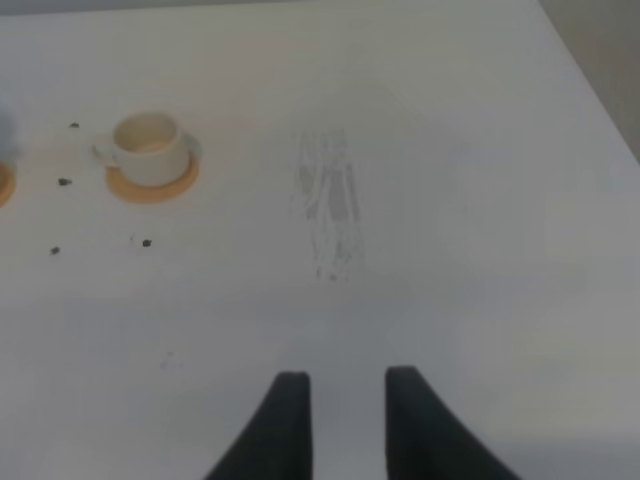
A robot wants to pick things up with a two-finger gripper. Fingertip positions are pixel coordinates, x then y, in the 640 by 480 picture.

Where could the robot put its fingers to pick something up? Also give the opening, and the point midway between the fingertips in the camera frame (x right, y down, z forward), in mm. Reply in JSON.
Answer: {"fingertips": [[108, 183], [195, 139]], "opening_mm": 79, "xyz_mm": [-131, -66, 481]}

